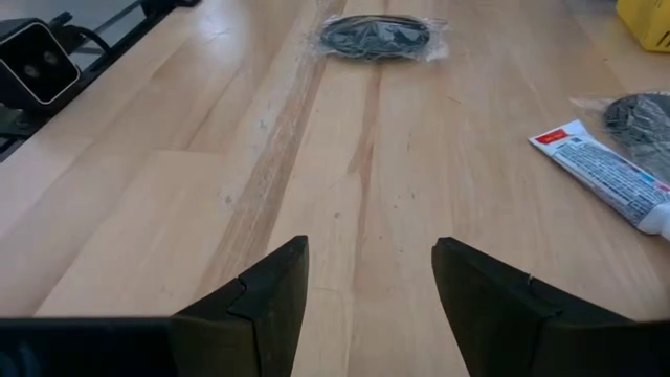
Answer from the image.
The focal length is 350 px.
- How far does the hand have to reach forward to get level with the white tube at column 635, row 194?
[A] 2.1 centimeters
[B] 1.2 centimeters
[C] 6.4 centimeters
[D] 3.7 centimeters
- C
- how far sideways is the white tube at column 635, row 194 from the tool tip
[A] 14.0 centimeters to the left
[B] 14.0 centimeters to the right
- B
